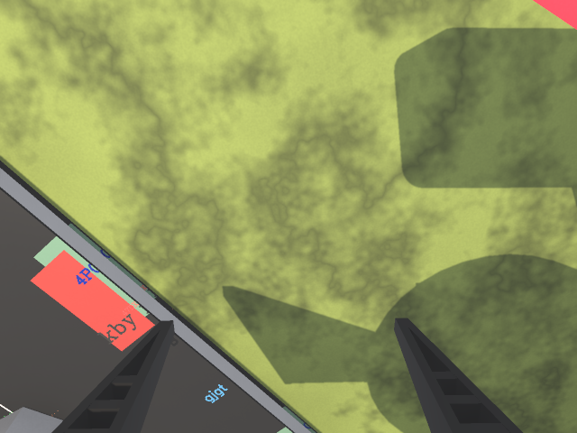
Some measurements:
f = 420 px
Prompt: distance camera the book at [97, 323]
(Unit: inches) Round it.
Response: roughly 6 in

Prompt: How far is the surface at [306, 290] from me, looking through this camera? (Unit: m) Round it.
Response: roughly 0.16 m

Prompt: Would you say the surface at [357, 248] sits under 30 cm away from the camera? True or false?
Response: true

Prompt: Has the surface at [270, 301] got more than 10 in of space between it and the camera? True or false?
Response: false

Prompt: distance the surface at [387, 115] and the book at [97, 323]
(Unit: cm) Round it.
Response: roughly 13 cm

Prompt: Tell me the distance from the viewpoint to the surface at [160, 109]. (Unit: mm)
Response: roughly 134 mm

